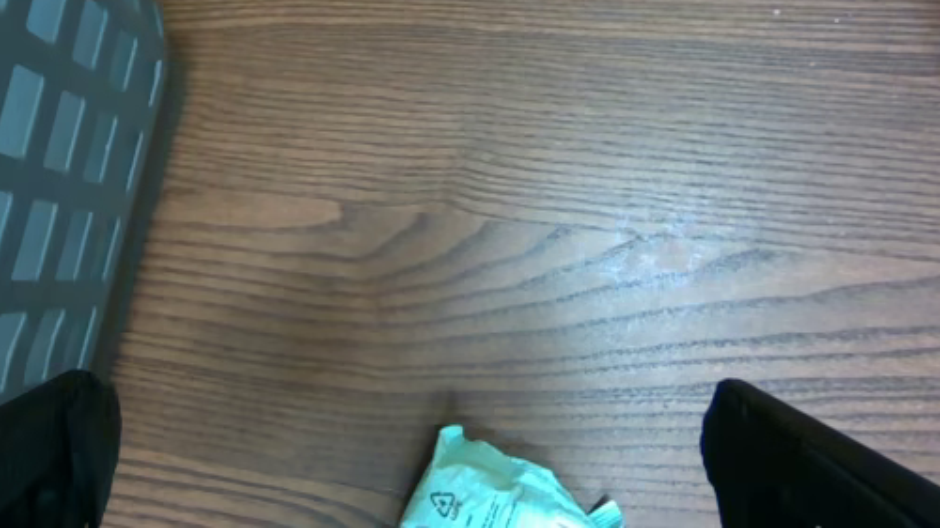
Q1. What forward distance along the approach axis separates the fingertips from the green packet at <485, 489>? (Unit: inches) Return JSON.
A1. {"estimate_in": 3.5}

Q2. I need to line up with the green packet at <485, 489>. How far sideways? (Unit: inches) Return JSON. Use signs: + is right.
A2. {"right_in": 1.2}

